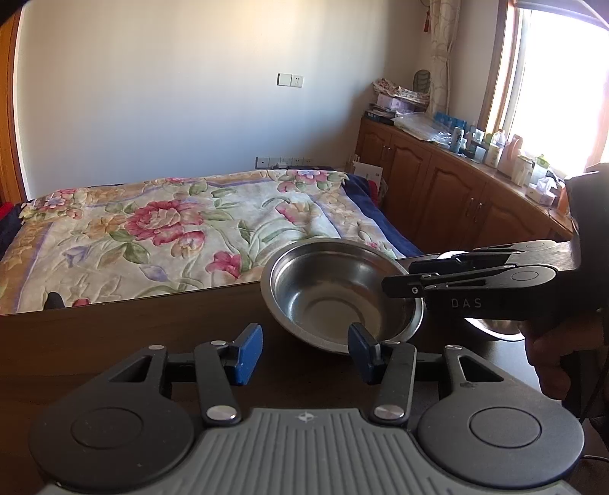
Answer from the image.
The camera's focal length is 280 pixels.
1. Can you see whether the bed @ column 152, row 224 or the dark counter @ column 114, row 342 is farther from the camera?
the bed
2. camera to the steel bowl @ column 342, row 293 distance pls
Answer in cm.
23.7 centimetres
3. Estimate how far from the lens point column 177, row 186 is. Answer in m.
0.999 metres
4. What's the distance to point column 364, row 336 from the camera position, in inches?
4.6 inches
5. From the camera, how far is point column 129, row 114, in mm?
1300 millimetres
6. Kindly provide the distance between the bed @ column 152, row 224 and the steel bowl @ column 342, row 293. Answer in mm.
761 millimetres
